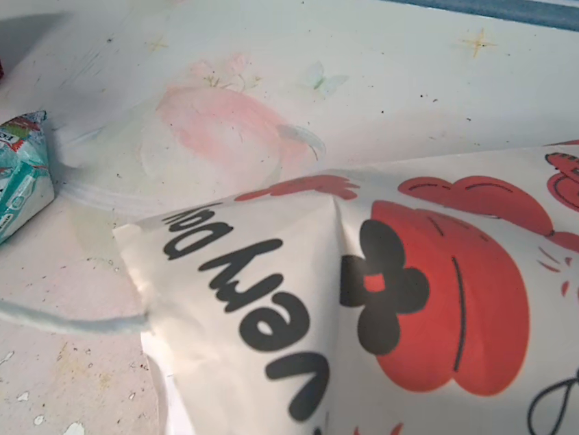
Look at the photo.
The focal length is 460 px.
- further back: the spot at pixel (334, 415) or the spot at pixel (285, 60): the spot at pixel (285, 60)
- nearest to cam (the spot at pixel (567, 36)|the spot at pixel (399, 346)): the spot at pixel (399, 346)
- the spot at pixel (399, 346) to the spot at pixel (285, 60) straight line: 15 inches
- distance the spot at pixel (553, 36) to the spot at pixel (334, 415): 17 inches
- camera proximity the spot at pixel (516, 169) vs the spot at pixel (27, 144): the spot at pixel (516, 169)
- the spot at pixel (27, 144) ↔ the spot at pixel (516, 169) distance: 15 inches
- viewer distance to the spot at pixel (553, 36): 16 inches
